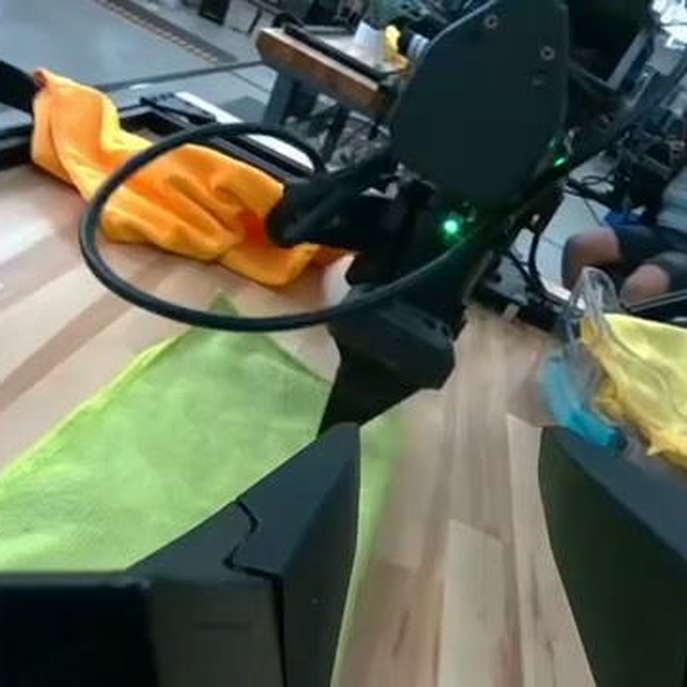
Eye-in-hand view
<question>Would the gripper still be short of the towel at pixel column 203, row 416 after advancing 11 centimeters in the direction it points? Reply YES or NO.</question>
<answer>YES.</answer>
<question>Robot self-check: advance 60 centimeters in gripper direction; still short of the cloth at pixel column 682, row 394? Reply YES or NO.</question>
<answer>NO.</answer>
<question>Which side would I find the cloth at pixel column 682, row 394 on relative to my fingers, left or right? Reply in plain English.</question>
<answer>Right, that's it.</answer>
<question>To get my fingers lined up with the towel at pixel column 203, row 416, which way and how far do I move sideways? Reply in plain English.</question>
<answer>11.7 centimeters left to line up with the towel at pixel column 203, row 416.</answer>
